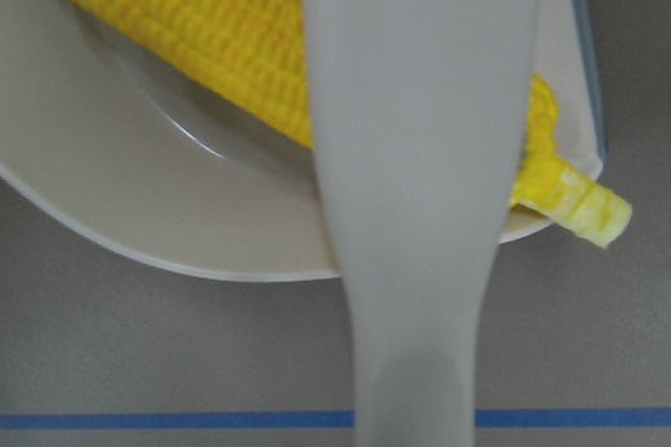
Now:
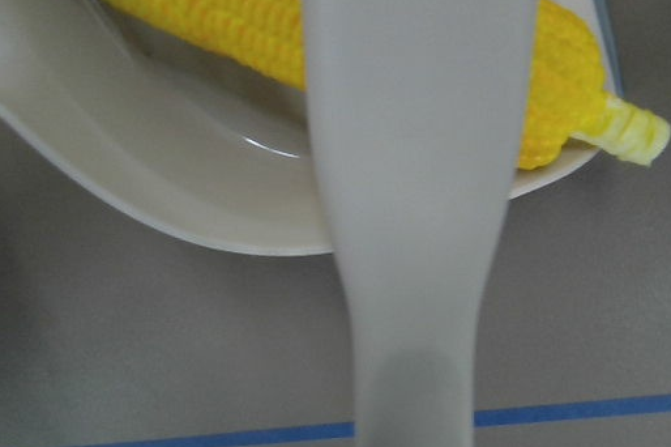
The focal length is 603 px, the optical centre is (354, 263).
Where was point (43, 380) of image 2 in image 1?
out of view
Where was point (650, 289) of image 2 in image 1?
[668, 288]
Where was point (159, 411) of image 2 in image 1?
[114, 383]
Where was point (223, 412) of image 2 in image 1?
[183, 390]
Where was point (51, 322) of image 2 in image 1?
out of view
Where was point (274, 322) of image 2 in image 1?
[244, 294]
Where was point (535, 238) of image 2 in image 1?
hidden
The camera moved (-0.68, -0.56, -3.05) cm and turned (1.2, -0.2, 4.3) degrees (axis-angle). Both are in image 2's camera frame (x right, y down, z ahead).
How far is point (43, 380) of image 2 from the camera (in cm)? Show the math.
Same point in image 1: out of view, so can't triangulate
Depth by eye ≈ 33.1 cm
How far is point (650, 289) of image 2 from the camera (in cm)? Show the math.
Same point in image 1: (668, 288)
Lens distortion: small
Corrected for the turn = (668, 288) rotated by (-1.2, 0.2, -4.3) degrees = (672, 277)
Parallax in x = 672 - 650 = 22 px
Pixels from centre = 672 - 354 = 318 px
Depth = (focal length * move right - pixels from centre * move ahead) / parallax = (603 * (-0.68) - 318 * (-3.05)) / 22 = (-410.04 - (-969.9)) / 22 = 559.86 / 22 = 25.4 cm
